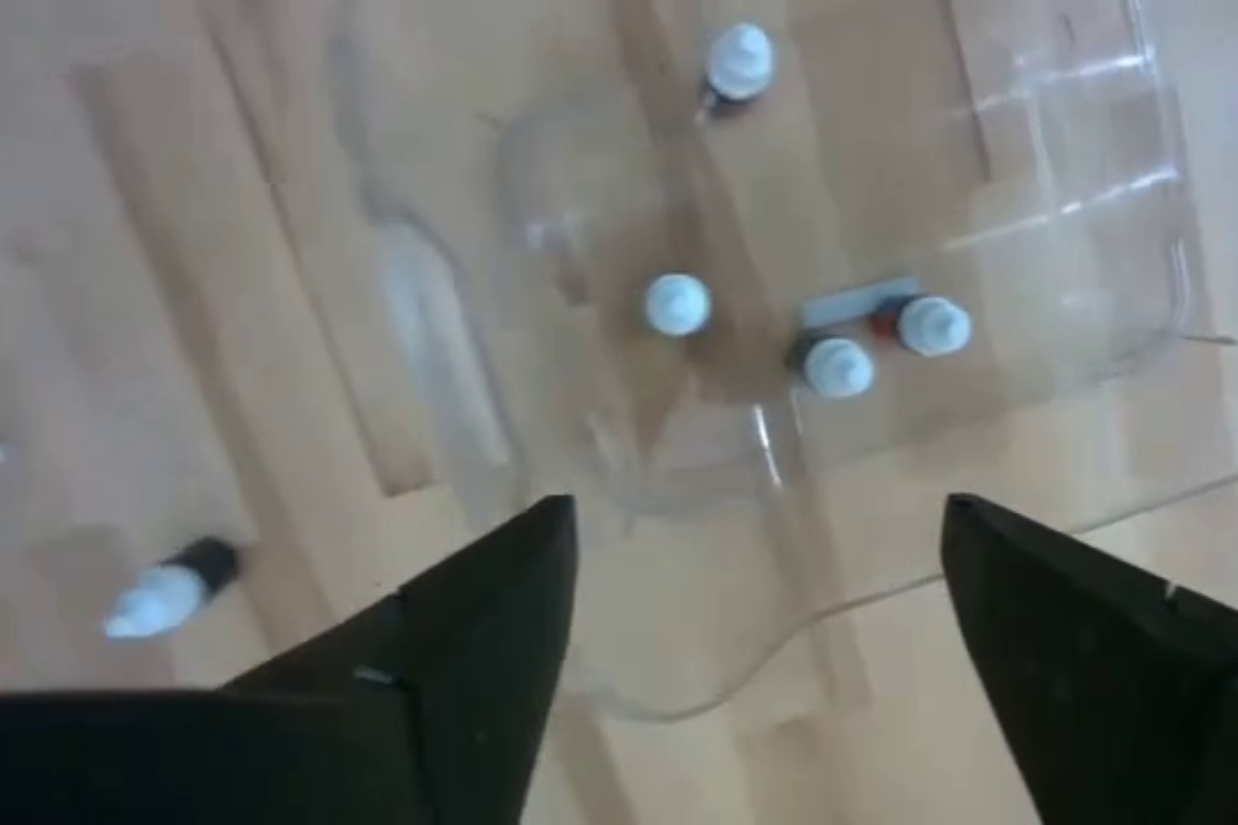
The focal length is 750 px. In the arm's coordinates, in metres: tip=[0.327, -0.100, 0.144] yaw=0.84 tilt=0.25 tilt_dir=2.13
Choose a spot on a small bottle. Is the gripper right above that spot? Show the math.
Small bottle: at (184, 583)
Going straight down, the gripper lands at: (706, 411)
Gap right in the image ≈ -0.160 m
Gap up in the image ≈ -0.048 m
Image right, in the arm's axes = (cos(yaw), sin(yaw)) = (cos(0.84), sin(0.84)) = (0.667, 0.745)
Image up, in the arm's axes = (-sin(yaw), cos(yaw)) = (-0.745, 0.667)
Move = gap right × image right + gap up × image up = -0.160 × (0.667, 0.745) + (-0.048) × (-0.745, 0.667) = (-0.071, -0.151) m
Goal = tip + move = (0.327, -0.100) + (-0.071, -0.151) = (0.256, -0.251) m
Length of the move = √((-0.071)² + (-0.151)²) = 0.167 m
Lined up (within 0.02 m)? 0.167 ≥ 0.02, so no
